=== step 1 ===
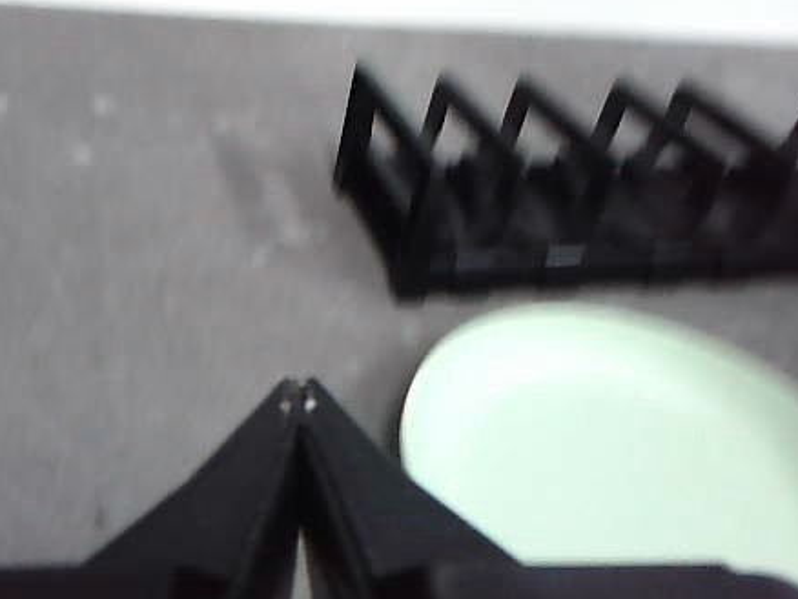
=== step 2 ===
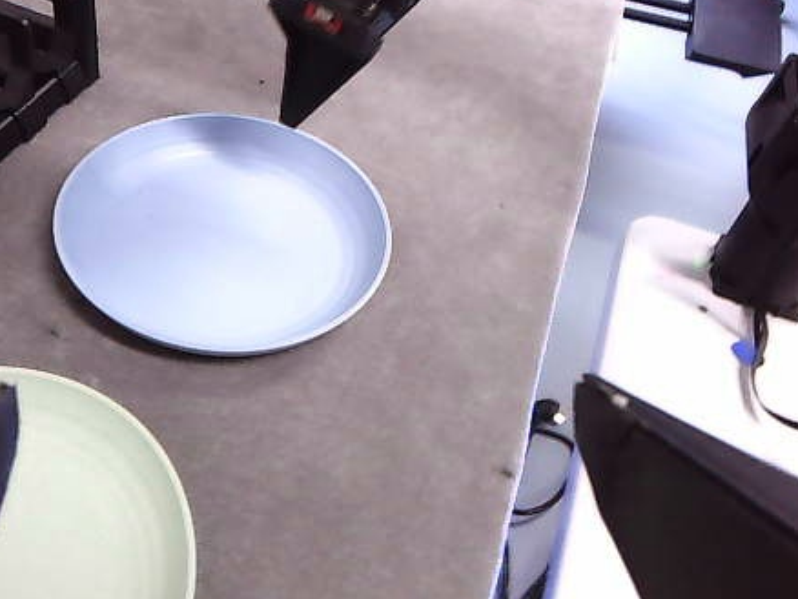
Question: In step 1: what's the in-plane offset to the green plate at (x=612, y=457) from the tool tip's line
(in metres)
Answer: Translate 0.131 m to the right and 0.137 m down.

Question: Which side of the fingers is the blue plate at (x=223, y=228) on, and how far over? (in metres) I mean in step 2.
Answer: Roughly 0.048 m to the left for the blue plate at (x=223, y=228).

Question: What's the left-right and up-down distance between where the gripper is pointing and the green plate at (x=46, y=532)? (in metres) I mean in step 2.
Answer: Roughly 0.114 m to the left and 0.183 m down.

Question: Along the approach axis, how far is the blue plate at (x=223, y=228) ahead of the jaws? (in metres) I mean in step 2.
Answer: Looks like 0.384 m.

